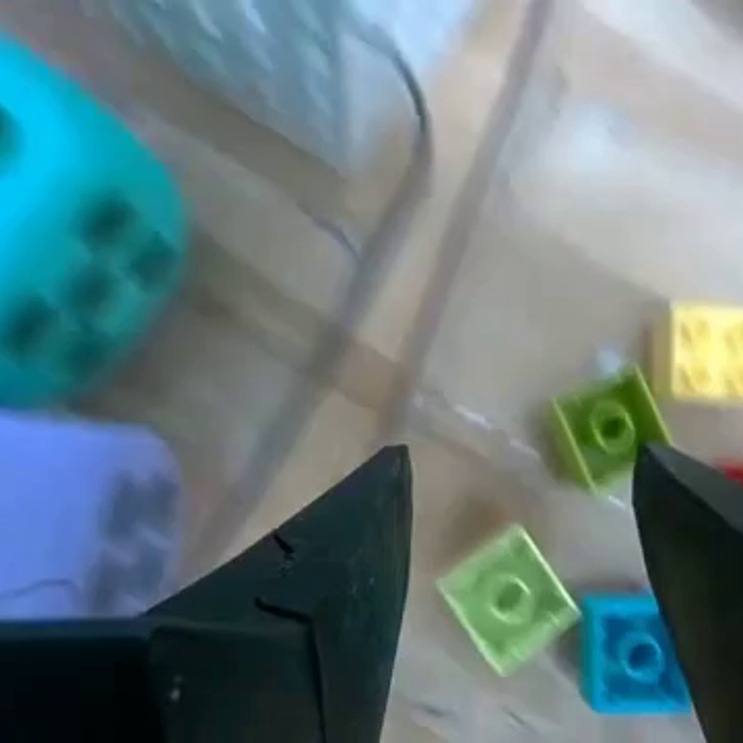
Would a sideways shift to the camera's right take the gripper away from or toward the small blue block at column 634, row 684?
toward
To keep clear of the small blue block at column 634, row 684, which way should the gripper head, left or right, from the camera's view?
left
